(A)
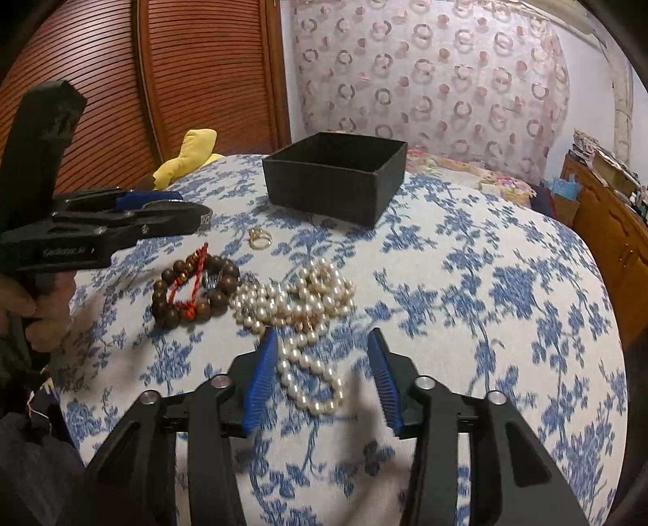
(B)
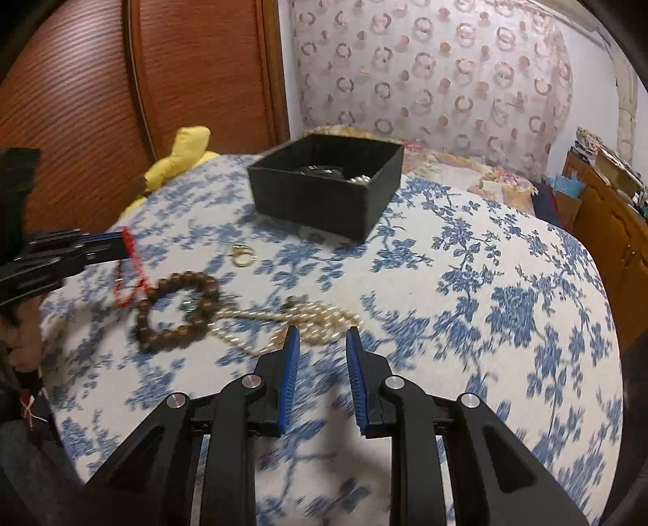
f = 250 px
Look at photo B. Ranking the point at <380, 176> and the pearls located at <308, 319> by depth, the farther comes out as the point at <380, 176>.
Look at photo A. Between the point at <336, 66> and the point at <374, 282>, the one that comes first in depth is the point at <374, 282>.
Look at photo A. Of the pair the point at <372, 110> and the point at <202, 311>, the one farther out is the point at <372, 110>.
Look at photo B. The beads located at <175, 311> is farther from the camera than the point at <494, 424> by 12.8 centimetres.
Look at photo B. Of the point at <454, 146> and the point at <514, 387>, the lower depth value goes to the point at <514, 387>.
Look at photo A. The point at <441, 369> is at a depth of 13.1 centimetres.
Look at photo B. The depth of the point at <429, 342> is 14.8 centimetres.
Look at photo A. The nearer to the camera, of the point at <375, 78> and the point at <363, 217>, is the point at <363, 217>.
